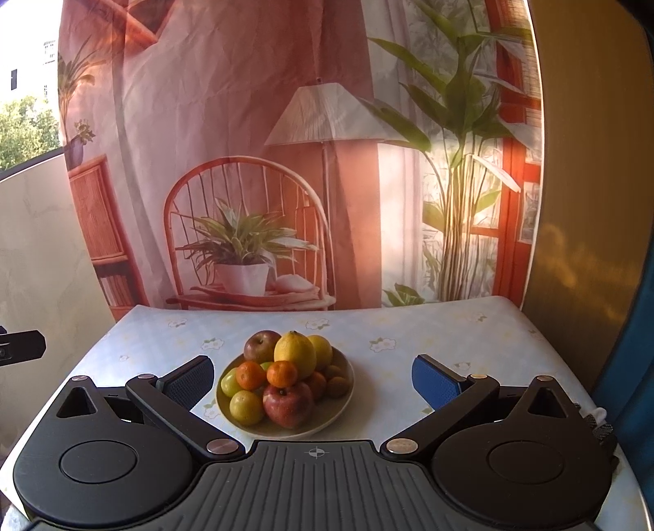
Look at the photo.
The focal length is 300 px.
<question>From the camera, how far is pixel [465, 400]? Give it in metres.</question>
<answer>Its depth is about 0.073 metres.</answer>
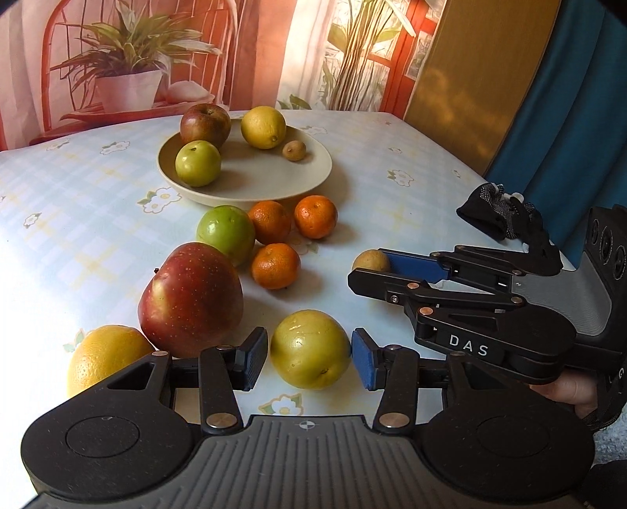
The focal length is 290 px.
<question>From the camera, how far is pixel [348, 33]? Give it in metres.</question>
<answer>Its depth is about 0.503 metres.</answer>
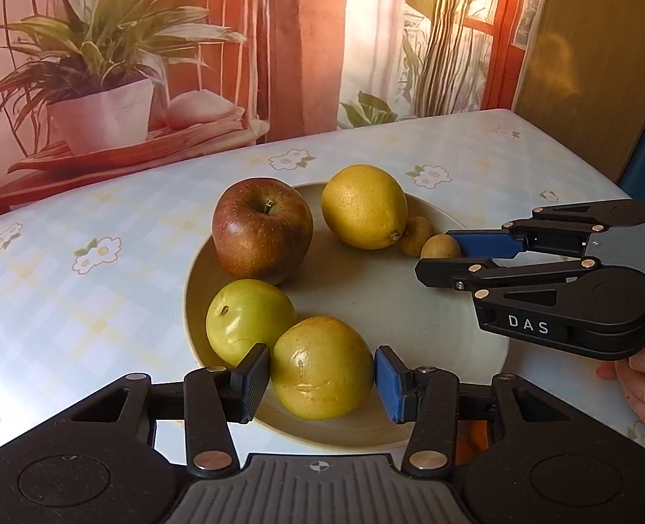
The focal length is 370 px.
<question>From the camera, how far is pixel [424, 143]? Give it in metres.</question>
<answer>Its depth is about 0.388 metres.</answer>
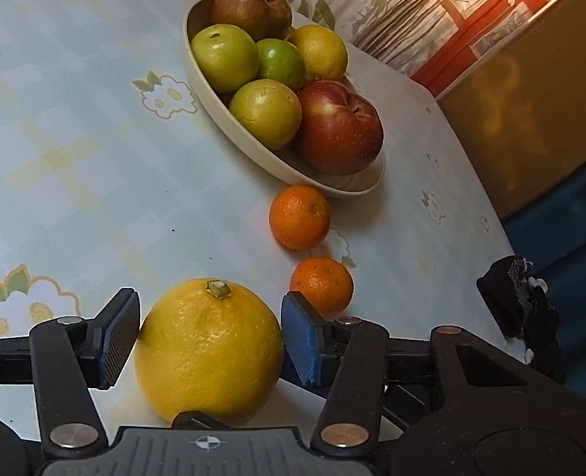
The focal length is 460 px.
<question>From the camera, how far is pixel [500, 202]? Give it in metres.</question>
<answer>Its depth is about 0.955 metres.</answer>
